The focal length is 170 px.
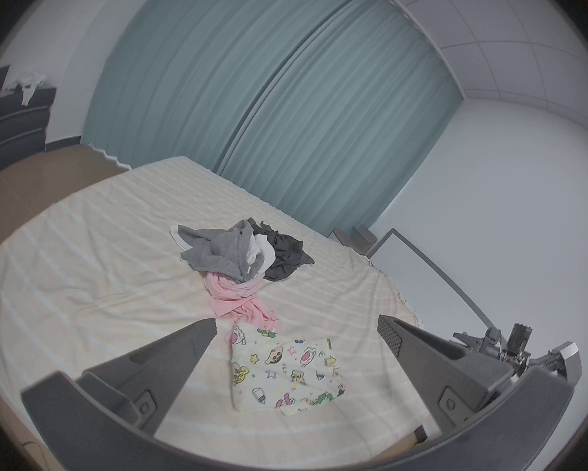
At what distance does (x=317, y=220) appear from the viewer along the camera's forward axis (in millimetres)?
1795

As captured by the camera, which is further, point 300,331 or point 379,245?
point 379,245

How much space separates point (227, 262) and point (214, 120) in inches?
52.00

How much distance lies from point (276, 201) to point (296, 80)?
1.069 m

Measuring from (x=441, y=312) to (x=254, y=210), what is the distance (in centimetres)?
151.3

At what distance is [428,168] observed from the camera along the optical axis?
1.545 metres

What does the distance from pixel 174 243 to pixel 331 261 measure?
37.26 inches

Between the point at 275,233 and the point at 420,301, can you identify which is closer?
the point at 275,233

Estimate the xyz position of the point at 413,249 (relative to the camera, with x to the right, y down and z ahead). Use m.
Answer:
(1.103, 0.129, 1.393)

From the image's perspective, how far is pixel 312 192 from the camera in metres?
1.630

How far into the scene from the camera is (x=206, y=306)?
0.385 meters

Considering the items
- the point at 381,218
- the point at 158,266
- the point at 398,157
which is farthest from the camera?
the point at 381,218

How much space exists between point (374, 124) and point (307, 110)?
661 millimetres

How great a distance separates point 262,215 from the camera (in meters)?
1.074

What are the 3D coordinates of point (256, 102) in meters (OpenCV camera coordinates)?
(-0.298, -1.045, 1.136)

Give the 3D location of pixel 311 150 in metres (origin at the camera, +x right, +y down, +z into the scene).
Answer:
(0.154, -0.745, 1.417)

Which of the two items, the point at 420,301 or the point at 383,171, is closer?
the point at 420,301

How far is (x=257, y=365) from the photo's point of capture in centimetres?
30.4

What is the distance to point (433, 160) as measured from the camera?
151.1 cm

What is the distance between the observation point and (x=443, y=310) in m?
0.944

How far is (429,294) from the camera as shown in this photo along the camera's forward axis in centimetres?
108.9

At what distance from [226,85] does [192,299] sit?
59.05 inches

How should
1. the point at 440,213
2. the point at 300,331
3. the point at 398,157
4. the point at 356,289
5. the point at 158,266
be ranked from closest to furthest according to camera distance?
the point at 158,266 → the point at 300,331 → the point at 356,289 → the point at 440,213 → the point at 398,157
